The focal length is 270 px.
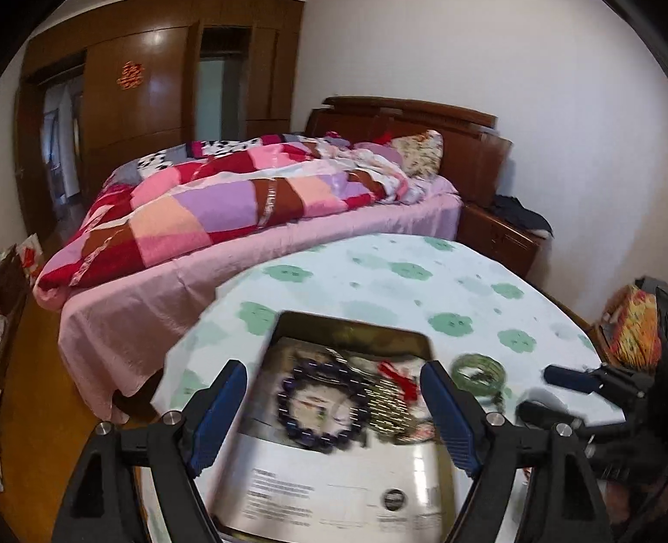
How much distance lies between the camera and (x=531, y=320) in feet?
1.071

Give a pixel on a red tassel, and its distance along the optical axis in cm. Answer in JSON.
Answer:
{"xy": [394, 373], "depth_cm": 23.6}

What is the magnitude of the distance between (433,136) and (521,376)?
64.20 inches

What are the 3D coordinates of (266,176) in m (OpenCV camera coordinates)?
(-0.251, -0.360, 0.935)

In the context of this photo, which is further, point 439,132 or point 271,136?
point 271,136

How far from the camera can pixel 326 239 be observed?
903 millimetres

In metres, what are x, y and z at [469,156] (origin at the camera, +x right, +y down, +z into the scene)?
(0.837, -0.727, 1.392)

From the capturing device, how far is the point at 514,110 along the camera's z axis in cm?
119.4

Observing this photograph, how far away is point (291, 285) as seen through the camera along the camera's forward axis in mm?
342

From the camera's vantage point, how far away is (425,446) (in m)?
0.175

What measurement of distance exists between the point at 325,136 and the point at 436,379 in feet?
7.786

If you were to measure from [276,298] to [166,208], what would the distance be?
56.9 centimetres

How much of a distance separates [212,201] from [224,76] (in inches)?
136.14

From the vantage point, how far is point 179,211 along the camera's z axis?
0.651 meters

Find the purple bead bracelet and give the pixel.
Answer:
(321, 438)

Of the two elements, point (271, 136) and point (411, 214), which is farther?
point (271, 136)

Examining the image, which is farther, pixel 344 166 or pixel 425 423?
pixel 344 166

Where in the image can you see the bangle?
(479,371)

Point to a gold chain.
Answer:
(386, 407)

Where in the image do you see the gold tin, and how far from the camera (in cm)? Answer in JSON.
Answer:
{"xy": [351, 325], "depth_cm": 24.2}

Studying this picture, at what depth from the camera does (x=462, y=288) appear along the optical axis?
1.247ft

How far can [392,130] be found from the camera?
1.784 m

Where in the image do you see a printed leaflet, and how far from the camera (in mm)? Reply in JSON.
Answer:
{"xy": [330, 492], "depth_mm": 138}
